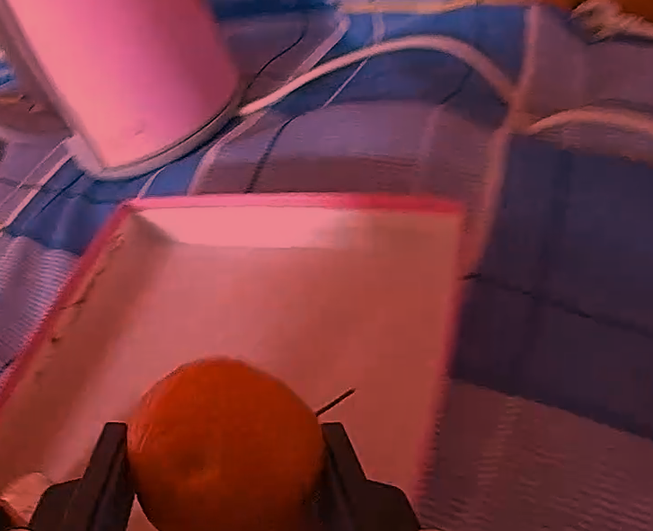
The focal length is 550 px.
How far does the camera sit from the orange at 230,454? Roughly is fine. 0.09m
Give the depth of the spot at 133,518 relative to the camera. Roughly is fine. 0.19m
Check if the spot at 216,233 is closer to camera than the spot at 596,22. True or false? True
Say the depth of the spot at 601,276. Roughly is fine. 0.23m
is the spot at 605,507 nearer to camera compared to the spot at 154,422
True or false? False
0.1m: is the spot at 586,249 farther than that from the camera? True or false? True
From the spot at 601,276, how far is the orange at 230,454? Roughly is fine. 0.20m
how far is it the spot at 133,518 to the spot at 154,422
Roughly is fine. 0.13m
